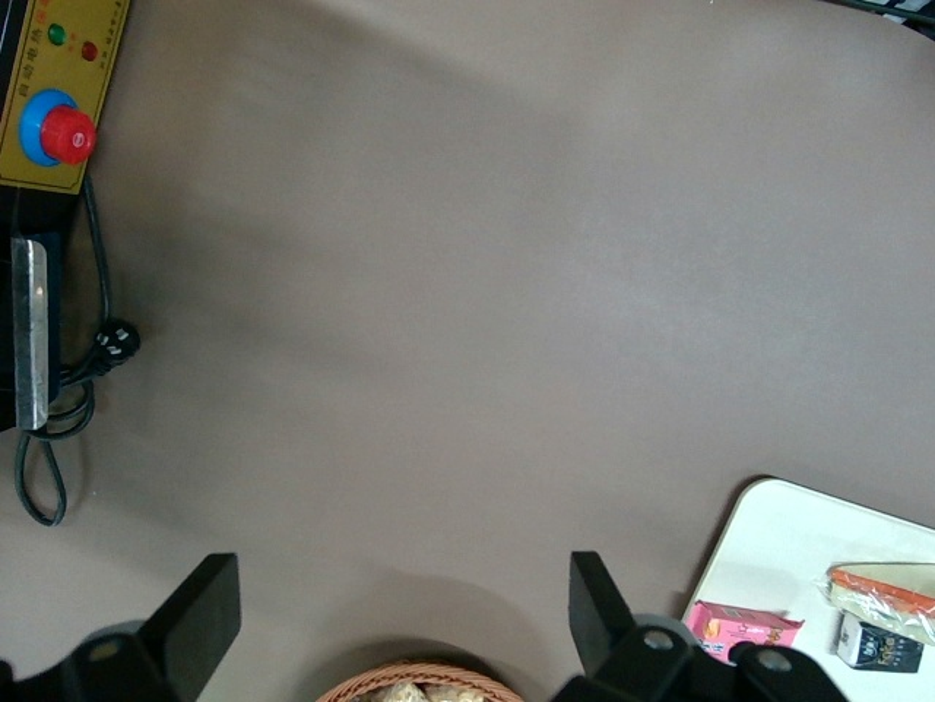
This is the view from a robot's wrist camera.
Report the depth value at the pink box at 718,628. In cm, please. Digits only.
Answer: 55.3
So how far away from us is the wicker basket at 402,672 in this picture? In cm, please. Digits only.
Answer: 54.3
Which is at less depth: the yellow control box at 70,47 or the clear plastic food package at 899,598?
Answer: yellow control box
